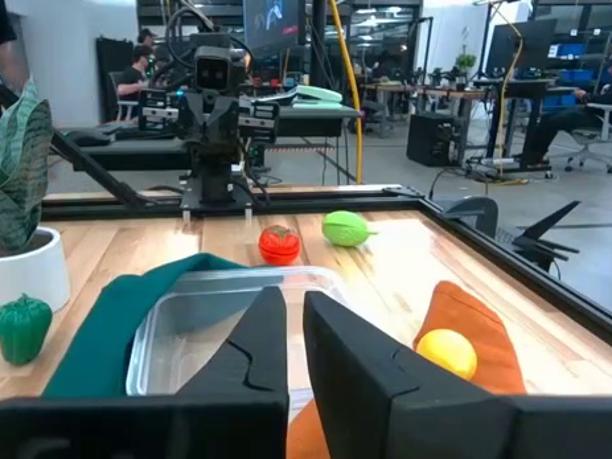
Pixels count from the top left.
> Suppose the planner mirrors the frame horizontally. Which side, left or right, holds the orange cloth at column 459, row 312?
Left.
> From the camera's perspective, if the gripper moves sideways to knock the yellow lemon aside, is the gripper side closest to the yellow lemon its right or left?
Right.
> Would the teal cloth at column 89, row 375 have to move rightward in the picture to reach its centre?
Yes.
